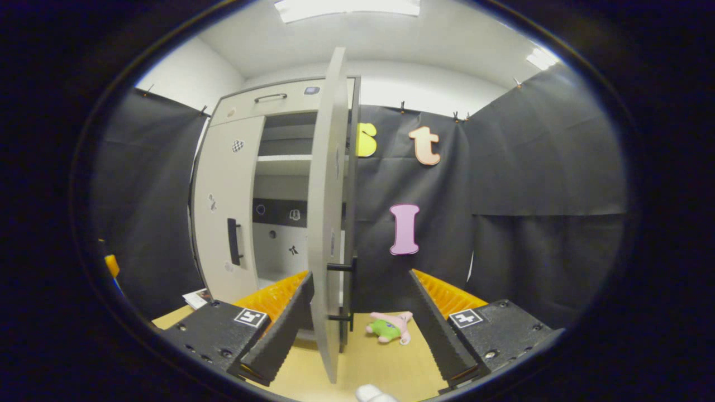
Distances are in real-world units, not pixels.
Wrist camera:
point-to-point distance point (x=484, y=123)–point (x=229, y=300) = 156.3 cm
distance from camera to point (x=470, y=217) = 93.3 cm
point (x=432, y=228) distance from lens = 94.7 cm
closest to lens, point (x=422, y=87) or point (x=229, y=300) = Point (x=229, y=300)
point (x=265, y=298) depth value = 9.2 cm
